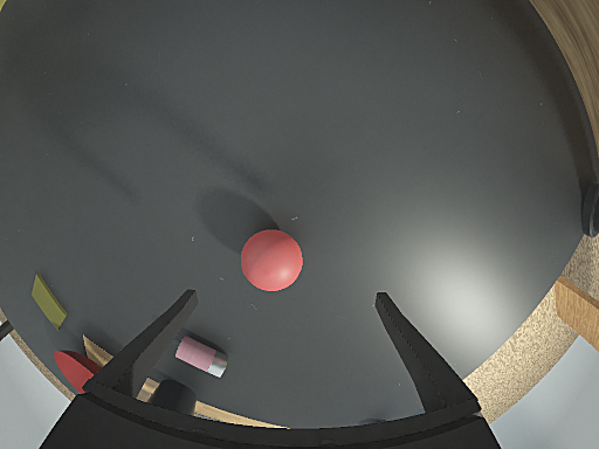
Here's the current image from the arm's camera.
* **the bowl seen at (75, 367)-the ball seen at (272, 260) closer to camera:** the ball
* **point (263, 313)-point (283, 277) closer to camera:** point (283, 277)
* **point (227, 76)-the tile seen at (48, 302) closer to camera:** point (227, 76)
